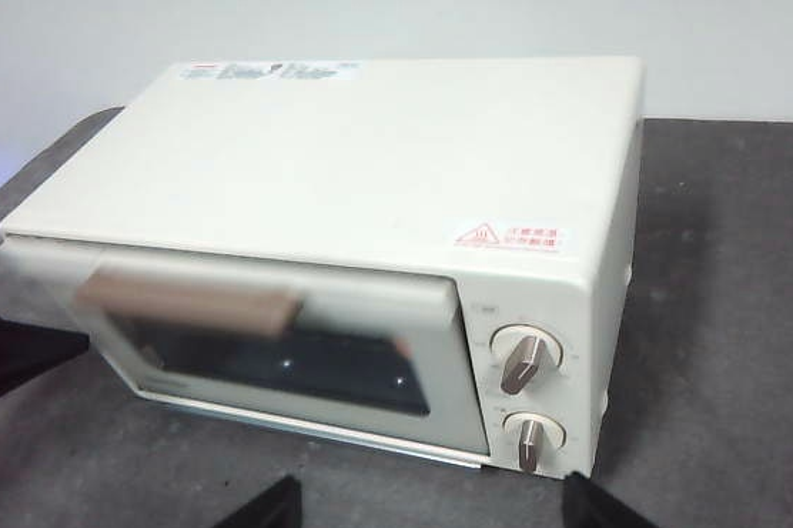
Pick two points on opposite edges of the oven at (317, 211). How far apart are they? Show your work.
Actual size ≈ 27.0 cm
Edges: (300, 431), (330, 61)
Size in pixels = √((330 - 300)² + (431 - 61)²) = 371 px
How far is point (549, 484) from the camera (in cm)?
44.2
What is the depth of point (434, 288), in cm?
31.1
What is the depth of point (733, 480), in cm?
42.3
